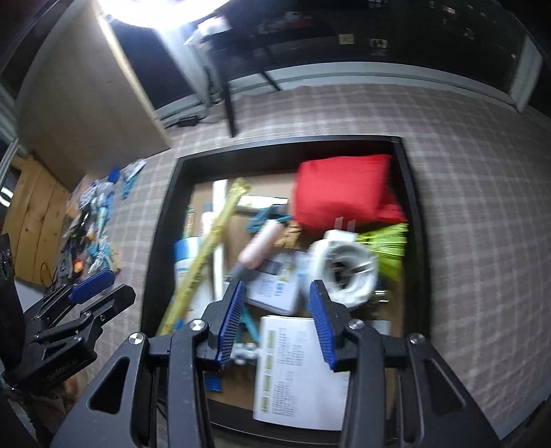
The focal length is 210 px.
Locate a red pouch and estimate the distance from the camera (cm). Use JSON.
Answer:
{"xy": [341, 200], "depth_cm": 18.8}

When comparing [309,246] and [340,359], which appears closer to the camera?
[340,359]

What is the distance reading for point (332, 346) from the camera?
69 mm

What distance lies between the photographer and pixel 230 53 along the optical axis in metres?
0.295

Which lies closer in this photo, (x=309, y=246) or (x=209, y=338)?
(x=209, y=338)

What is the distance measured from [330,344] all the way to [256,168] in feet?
0.811

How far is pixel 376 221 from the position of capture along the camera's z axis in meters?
0.179

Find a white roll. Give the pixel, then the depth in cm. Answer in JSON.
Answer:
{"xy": [344, 269], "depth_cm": 15.8}

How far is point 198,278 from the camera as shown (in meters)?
0.216

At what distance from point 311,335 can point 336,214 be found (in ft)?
0.366

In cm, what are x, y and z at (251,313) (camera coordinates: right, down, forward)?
(-2.6, 8.9, 21.2)

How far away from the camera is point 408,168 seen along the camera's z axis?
18.4 cm

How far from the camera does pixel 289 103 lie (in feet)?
1.065

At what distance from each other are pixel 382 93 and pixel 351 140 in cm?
19.5

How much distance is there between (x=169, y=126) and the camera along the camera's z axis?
1.293 feet

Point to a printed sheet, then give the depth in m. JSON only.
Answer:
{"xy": [300, 372], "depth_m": 0.153}

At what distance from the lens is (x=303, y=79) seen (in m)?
0.340

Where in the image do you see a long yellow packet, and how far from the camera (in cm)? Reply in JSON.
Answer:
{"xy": [207, 248], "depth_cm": 22.0}

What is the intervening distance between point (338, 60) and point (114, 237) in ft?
1.861

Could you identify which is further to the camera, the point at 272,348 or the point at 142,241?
the point at 142,241

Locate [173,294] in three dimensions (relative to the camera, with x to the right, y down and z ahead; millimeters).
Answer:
(-139, 87, 253)

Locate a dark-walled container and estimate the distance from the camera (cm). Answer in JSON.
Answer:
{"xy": [162, 241], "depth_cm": 24.4}
